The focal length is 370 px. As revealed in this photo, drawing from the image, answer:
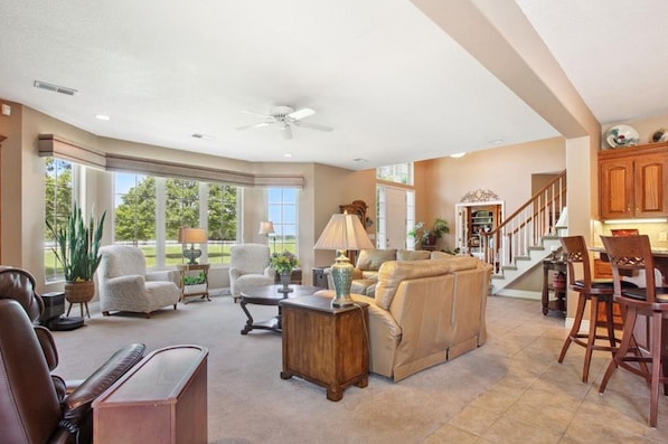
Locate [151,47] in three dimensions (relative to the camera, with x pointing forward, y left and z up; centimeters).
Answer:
(282, 139, 133)

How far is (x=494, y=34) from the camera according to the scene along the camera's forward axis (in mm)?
2054

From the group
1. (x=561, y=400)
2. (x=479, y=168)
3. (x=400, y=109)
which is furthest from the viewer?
(x=479, y=168)

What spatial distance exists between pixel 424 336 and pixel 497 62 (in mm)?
2085

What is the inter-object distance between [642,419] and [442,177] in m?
8.63

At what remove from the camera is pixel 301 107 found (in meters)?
4.11

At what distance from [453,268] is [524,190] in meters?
6.53

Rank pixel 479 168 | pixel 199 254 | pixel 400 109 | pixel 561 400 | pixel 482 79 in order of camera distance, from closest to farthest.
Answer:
pixel 561 400
pixel 482 79
pixel 400 109
pixel 199 254
pixel 479 168

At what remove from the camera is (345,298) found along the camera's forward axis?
2.76 m

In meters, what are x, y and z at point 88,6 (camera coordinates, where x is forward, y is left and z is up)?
(2.31, 1.53, 1.35)

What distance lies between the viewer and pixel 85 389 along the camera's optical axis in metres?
1.28

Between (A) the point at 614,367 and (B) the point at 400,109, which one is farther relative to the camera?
(B) the point at 400,109

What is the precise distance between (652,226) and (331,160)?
486cm

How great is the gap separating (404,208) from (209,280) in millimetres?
5622

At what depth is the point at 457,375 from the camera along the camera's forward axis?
2940 mm

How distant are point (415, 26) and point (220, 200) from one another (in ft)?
17.4

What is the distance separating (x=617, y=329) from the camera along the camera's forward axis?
4.13 meters

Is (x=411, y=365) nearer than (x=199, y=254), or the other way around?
(x=411, y=365)

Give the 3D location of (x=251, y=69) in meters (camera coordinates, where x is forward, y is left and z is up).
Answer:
(3.18, 0.71, 1.31)

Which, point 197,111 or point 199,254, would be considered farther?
point 199,254

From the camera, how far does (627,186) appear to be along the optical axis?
14.2 ft

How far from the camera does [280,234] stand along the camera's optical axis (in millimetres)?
7351

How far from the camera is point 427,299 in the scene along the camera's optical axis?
2949 millimetres
